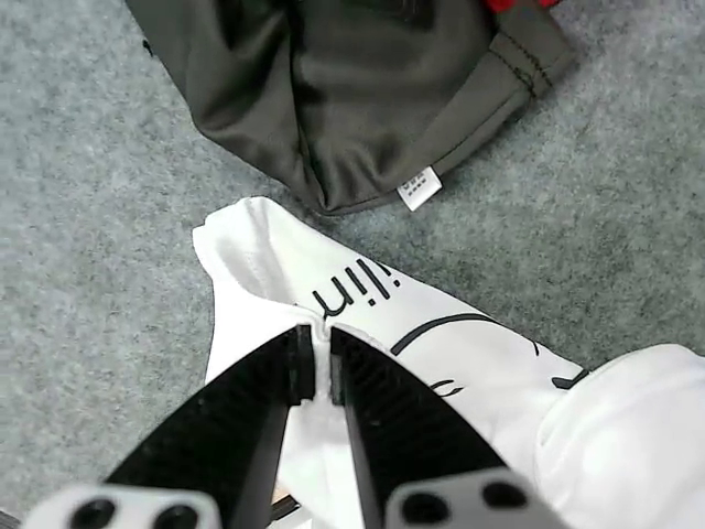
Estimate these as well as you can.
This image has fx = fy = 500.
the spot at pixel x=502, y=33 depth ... 17 cm
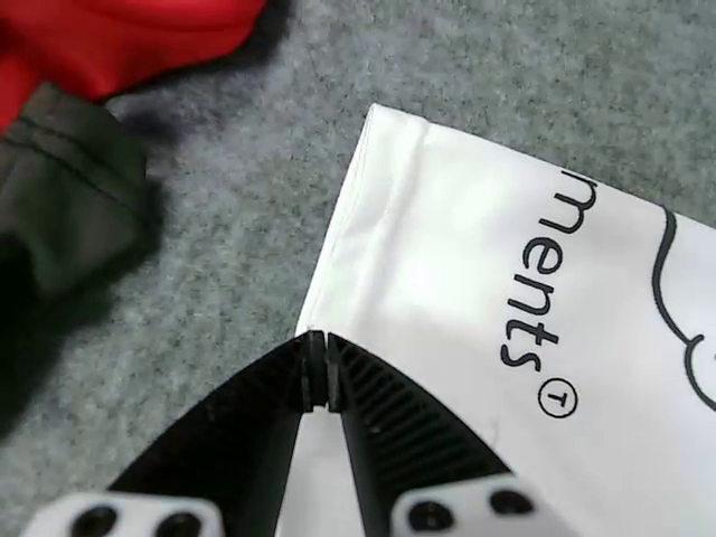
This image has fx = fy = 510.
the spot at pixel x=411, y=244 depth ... 15 cm
